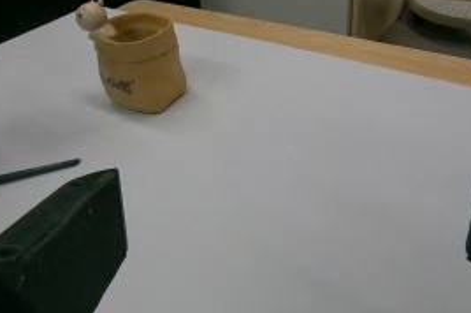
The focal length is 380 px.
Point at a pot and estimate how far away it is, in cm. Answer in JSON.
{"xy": [136, 64], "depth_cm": 34.2}
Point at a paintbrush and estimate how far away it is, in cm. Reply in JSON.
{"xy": [21, 176], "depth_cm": 32.1}
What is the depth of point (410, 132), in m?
0.324
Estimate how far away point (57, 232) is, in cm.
6.6
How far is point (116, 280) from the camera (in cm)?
23.9
